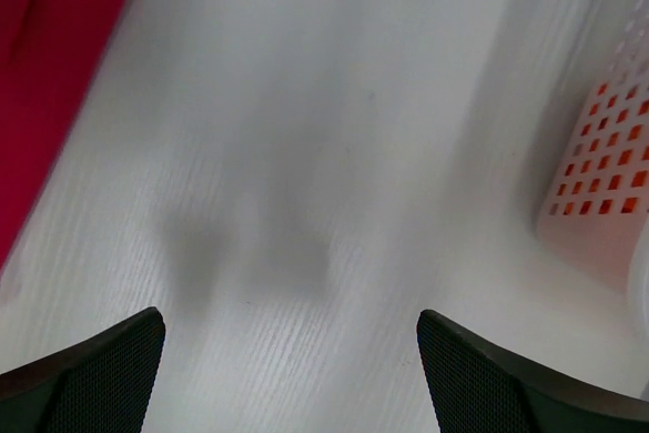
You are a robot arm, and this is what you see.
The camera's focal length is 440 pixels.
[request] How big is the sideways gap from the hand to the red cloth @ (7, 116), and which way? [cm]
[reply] Approximately 12 cm left.
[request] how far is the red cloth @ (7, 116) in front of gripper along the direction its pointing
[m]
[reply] 0.08 m in the pointing direction.
